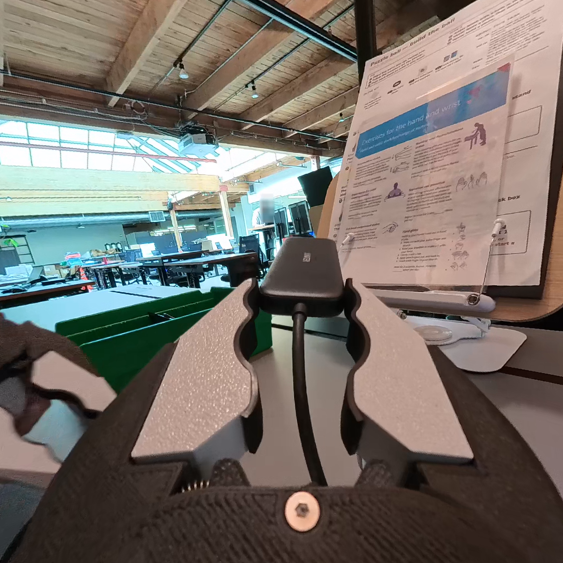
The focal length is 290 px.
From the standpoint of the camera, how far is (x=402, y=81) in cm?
48.5

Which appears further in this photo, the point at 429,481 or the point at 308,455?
the point at 308,455

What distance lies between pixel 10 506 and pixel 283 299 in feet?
1.031

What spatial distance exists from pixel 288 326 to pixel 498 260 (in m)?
0.421

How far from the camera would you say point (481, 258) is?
0.302 m

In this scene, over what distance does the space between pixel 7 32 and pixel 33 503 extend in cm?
530.3

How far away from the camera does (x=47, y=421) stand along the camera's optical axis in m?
0.382

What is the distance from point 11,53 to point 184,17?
7.126ft

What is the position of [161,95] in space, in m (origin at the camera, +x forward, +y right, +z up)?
(5.346, -1.941, 3.045)

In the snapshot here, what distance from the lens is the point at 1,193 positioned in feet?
18.069

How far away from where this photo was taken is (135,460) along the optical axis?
0.060m

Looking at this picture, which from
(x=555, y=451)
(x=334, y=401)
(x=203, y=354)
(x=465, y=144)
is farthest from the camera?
(x=465, y=144)

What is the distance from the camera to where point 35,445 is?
195mm

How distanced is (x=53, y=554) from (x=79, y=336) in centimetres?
53.7

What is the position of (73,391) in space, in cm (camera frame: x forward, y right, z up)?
(22.5, -15.4, -8.4)

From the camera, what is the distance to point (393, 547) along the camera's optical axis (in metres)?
0.041

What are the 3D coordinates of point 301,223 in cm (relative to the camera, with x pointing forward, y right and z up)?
(310.8, 23.2, 58.2)

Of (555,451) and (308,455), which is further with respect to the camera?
(555,451)

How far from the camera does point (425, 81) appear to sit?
1.471 feet

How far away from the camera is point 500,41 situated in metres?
0.378

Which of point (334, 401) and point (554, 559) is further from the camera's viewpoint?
point (334, 401)

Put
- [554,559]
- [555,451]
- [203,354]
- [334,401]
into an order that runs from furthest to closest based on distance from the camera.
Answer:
1. [334,401]
2. [555,451]
3. [203,354]
4. [554,559]
